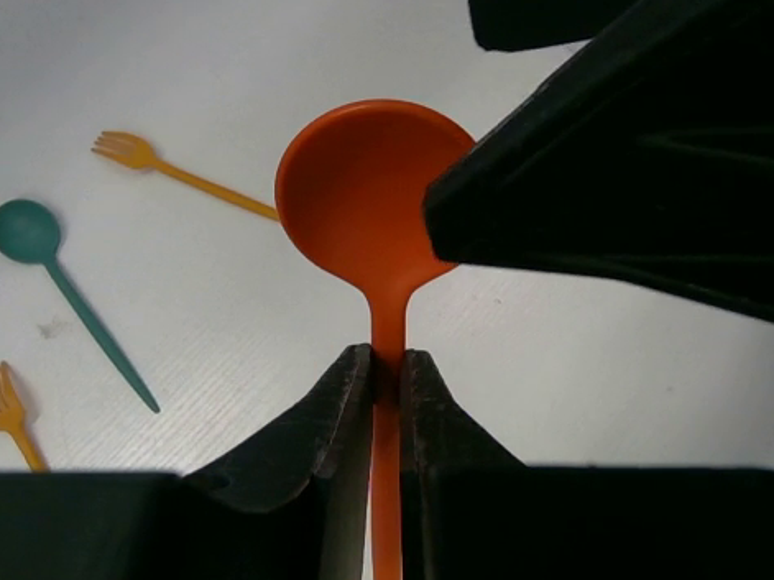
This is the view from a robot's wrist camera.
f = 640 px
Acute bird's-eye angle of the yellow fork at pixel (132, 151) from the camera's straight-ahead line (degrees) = 65
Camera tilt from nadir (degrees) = 14
